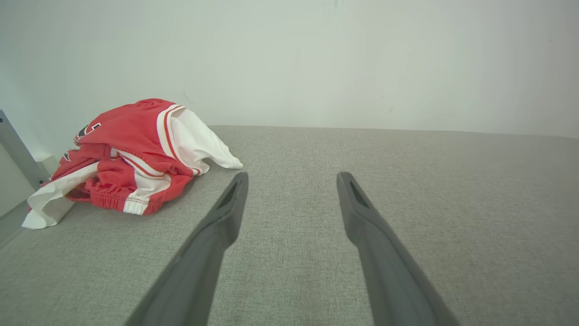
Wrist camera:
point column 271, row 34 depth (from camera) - 54.3 cm
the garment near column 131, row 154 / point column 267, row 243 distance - 18.7 cm
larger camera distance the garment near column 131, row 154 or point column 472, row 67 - Point column 472, row 67
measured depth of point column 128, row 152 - 24.7 cm
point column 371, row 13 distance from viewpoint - 50.9 cm
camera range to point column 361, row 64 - 57.0 cm
